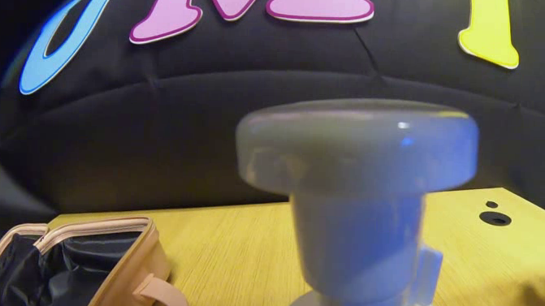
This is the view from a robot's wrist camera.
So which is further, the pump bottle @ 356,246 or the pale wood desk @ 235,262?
The pale wood desk
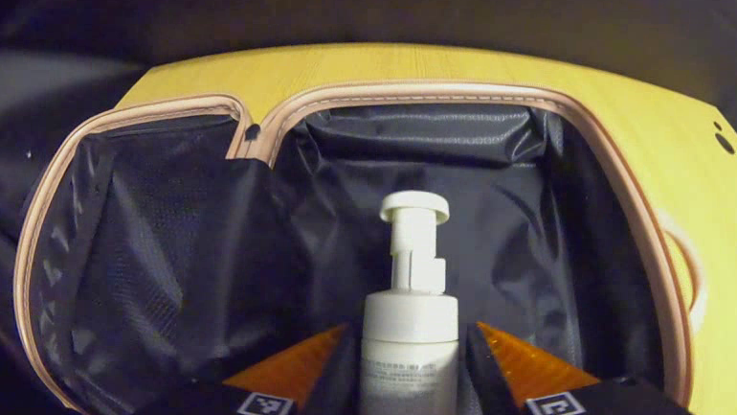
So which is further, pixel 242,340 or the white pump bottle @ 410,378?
Pixel 242,340
